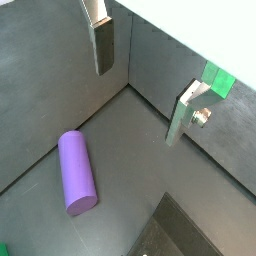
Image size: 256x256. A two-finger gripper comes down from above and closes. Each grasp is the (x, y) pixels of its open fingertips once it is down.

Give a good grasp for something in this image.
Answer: [[57, 181], [96, 164]]

